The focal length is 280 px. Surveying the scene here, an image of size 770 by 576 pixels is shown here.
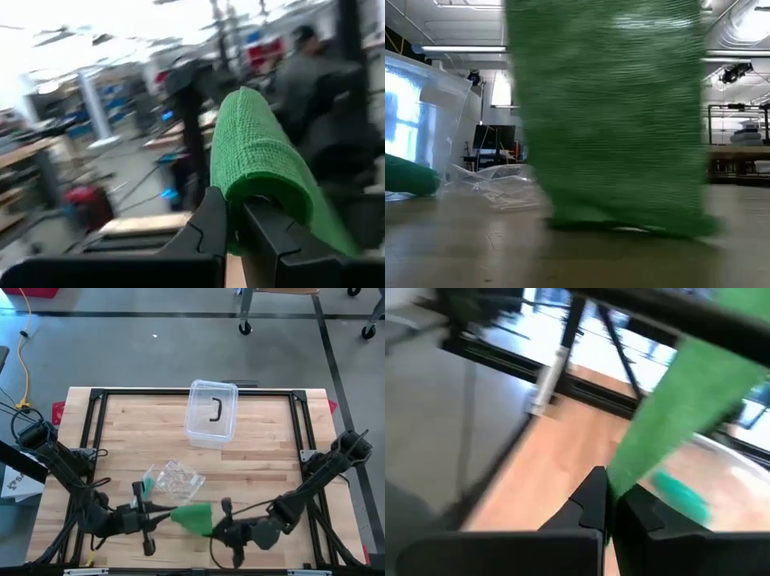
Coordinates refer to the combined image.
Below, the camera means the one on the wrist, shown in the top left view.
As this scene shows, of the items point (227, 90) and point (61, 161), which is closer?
point (227, 90)

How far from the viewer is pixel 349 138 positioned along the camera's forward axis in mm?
224

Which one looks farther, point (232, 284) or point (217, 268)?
point (232, 284)

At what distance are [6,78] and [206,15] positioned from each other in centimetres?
309.0

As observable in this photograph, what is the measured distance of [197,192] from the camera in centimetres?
65.0

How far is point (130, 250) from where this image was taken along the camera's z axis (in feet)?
2.44

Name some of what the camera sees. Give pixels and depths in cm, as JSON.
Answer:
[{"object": "bandage", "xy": [262, 166], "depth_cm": 9.7}]

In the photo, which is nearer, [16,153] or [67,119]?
[16,153]

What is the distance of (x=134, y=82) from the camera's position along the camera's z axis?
16.394 ft

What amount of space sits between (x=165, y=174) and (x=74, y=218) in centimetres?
89.9

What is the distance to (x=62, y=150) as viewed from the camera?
4.46 m

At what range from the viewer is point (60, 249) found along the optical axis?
2.84 meters

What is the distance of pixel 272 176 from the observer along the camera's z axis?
0.309 feet

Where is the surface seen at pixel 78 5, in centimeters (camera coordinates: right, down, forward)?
(-172.0, -209.9, 440.8)

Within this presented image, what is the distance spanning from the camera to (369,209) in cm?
22.9

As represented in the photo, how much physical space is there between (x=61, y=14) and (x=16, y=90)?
1294 mm

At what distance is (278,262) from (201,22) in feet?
16.46

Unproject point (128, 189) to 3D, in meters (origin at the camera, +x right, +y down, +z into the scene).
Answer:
(-0.839, 0.604, 3.788)
